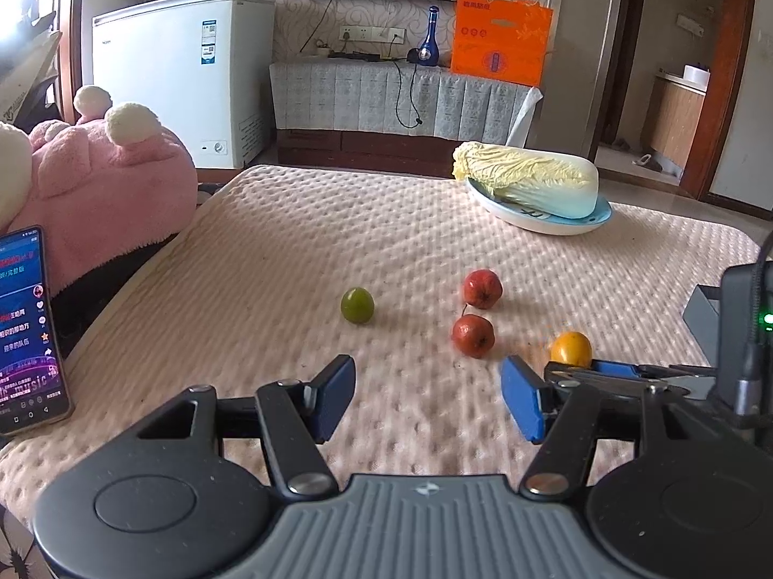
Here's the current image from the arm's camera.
Sweeping your gaze from the left side of the picture, which of the green fruit @ column 356, row 303 or the pink plush toy would you notice earlier?

the pink plush toy

Which side of the frame should the arm head for if it wants to touch the pink plush toy: left or right?

left

A puck slides from the blue-rimmed plate @ column 524, row 218 horizontally toward the left border of the image. Will it go over the image's central vertical line?

yes

In a coordinate system for this image where y increases upward, would the red fruit @ column 473, row 337 get a lower y value than the pink plush toy?

yes

If the red fruit @ column 473, row 337 stays put and the green fruit @ column 356, row 303 is nudged sideways toward it, is the green fruit @ column 356, row 303 nudged right or left?

right

